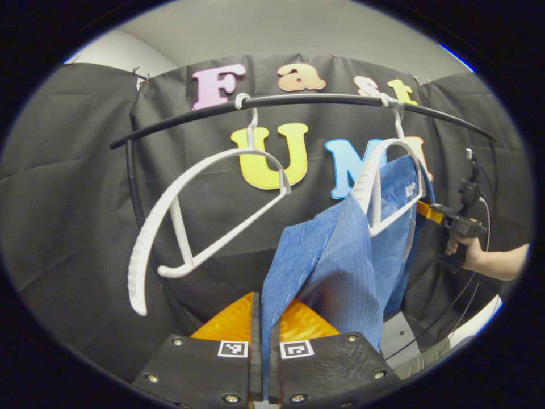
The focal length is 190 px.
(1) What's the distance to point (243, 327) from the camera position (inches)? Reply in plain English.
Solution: The estimated depth of point (243, 327) from the camera is 3.3 inches.
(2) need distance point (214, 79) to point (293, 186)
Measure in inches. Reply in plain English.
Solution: The direct distance between point (214, 79) and point (293, 186) works out to 29.0 inches.
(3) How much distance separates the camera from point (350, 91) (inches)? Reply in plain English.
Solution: From the lens, point (350, 91) is about 28.6 inches away.
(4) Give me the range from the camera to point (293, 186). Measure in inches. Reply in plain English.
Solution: Looking through the camera, point (293, 186) is about 30.6 inches away.
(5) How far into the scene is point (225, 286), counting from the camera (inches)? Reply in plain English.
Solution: Along the camera's viewing axis, point (225, 286) is 29.5 inches out.
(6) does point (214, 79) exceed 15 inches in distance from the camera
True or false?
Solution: True
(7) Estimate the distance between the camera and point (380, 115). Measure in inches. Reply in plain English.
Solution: The scene depth at point (380, 115) is 29.6 inches.
